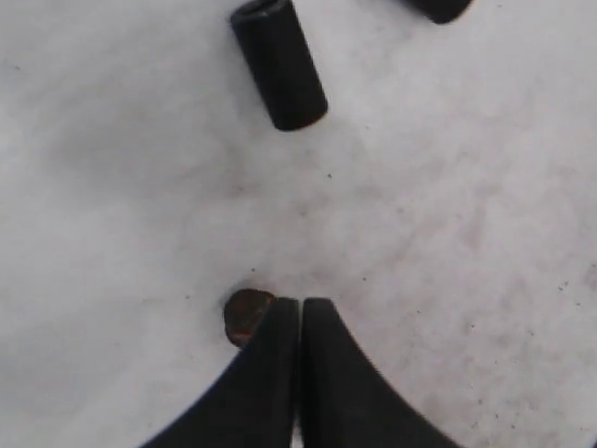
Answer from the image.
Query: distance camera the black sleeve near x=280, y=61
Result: 14.0 cm
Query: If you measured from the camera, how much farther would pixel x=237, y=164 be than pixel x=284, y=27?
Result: 2.8 cm
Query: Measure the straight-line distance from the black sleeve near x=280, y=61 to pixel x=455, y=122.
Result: 8.3 cm
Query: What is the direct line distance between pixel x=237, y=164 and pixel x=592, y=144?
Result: 16.3 cm
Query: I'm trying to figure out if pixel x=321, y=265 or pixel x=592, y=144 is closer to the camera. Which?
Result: pixel x=321, y=265
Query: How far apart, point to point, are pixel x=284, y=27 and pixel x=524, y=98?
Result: 11.4 cm
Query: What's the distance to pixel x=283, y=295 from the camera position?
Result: 19.4 cm
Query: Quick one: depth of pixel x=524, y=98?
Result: 20.6 cm
